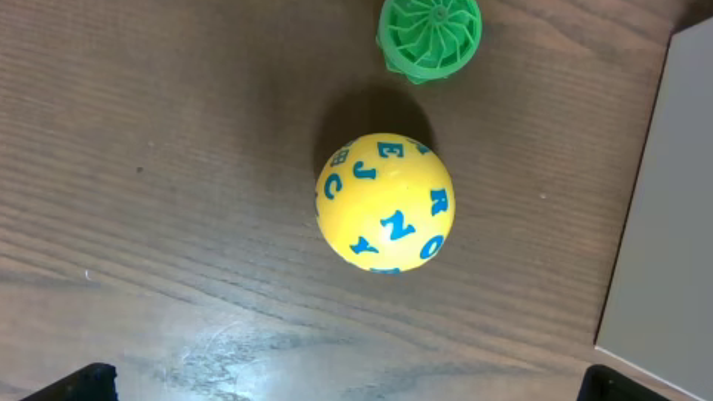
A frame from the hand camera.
Between the ball at (x=382, y=204) and the spot at (x=516, y=219), how much farther out is the latter?
approximately 7.2 cm
distance from camera to the spot at (x=284, y=39)?
approximately 25.9 cm
Say whether the spot at (x=287, y=237) is located less than 19 cm from the camera that shot this. (Y/N)
N
What distance is the spot at (x=355, y=8) from the camera at?
approximately 26.3 cm
how far away is the spot at (x=545, y=193) from the camera in this shot
approximately 27.5 cm
How far back from the lens is the spot at (x=484, y=339)?
approximately 27.1 cm
What depth would a depth sensor at the camera report for the spot at (x=303, y=346)?
approximately 26.0 cm
Estimate how far the spot at (x=355, y=8) lies from the ball at (x=382, y=204) in the physical scene.
approximately 12.3 cm
